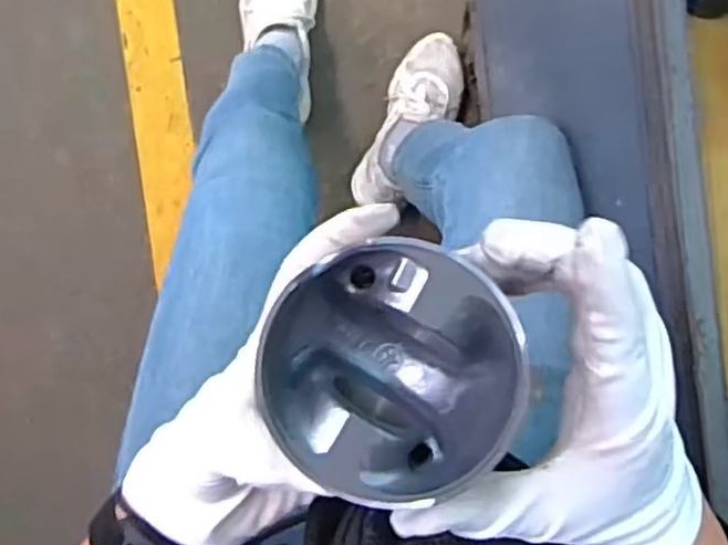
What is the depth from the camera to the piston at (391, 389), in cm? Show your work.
Edges: (254, 376), (529, 376)
Actual size across the line of sight ≈ 9.9 cm
Apparent size = 529 − 254 = 275 px
Focal length ≈ 780 px
Distance from the camera = focal length × actual size ÷ apparent size = 780 × 9.9 ÷ 275 = 28.1 cm
